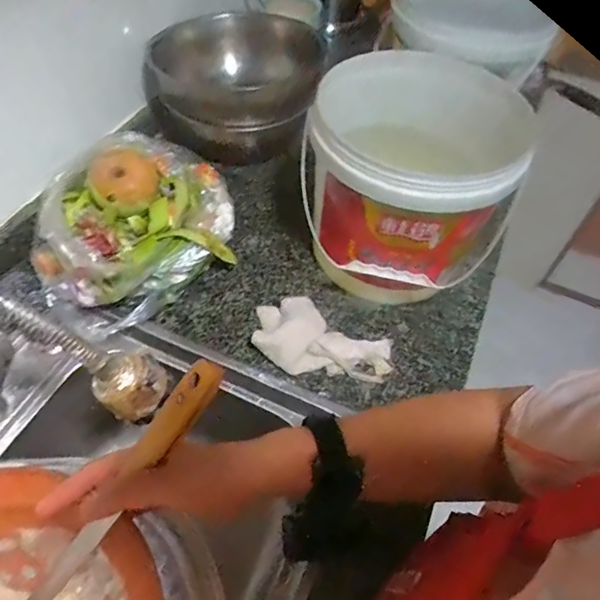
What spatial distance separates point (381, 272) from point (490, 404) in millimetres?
240

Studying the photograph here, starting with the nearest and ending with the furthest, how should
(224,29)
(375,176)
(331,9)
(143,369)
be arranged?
(143,369) < (375,176) < (224,29) < (331,9)

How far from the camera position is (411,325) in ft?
2.054

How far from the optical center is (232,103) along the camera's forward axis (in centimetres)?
74.2

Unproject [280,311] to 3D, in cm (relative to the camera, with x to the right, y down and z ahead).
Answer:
(-2.5, 1.5, 62.1)

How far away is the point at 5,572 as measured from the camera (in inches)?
16.89

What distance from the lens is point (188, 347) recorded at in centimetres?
58.4

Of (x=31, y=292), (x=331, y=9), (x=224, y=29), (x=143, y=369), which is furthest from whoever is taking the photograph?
(x=331, y=9)

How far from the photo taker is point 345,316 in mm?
628

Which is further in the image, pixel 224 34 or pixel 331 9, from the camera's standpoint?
pixel 331 9

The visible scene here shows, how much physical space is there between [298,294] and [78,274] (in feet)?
0.853

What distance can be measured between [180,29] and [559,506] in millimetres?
724

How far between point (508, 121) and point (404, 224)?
166mm

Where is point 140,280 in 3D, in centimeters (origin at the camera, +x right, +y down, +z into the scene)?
(-19.2, -2.3, 60.2)

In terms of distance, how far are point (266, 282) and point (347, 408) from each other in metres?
0.195

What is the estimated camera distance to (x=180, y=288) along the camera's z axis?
0.615 meters

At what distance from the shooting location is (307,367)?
0.576 metres

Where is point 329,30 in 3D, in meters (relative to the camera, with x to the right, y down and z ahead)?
(0.060, -0.561, 1.039)

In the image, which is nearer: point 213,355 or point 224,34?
point 213,355

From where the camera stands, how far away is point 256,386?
0.569m

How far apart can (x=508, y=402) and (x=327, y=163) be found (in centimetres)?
29.0

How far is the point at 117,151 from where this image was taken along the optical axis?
587mm

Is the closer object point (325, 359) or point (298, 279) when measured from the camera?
point (325, 359)
